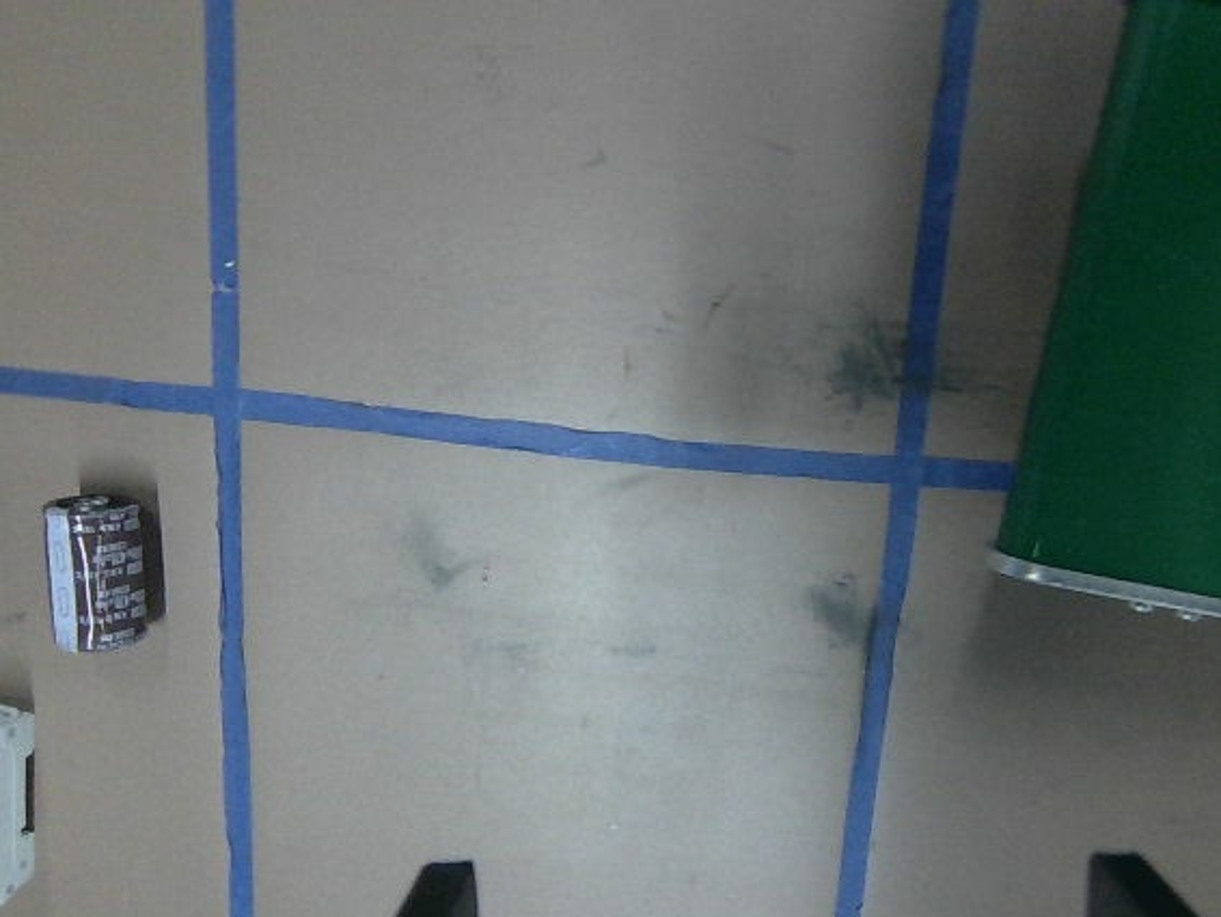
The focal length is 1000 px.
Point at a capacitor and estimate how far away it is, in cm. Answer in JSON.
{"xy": [104, 570], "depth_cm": 34.6}
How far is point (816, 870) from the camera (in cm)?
38.6
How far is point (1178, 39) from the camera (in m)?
0.250
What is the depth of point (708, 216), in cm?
33.4
